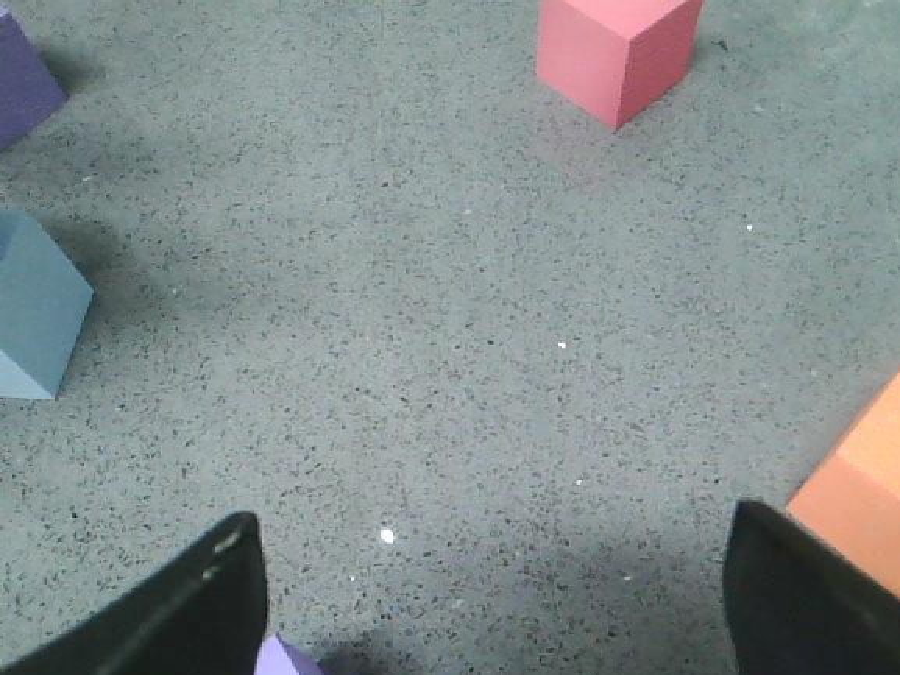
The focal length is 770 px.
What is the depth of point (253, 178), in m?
0.418
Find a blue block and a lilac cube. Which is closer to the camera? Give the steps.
Blue block: at (47, 295), depth ≈ 34.6 cm
Lilac cube: at (33, 95), depth ≈ 43.0 cm
Compare the depths: 34.6 < 43.0
Answer: blue block
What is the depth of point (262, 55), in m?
0.467
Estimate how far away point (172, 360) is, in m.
0.363
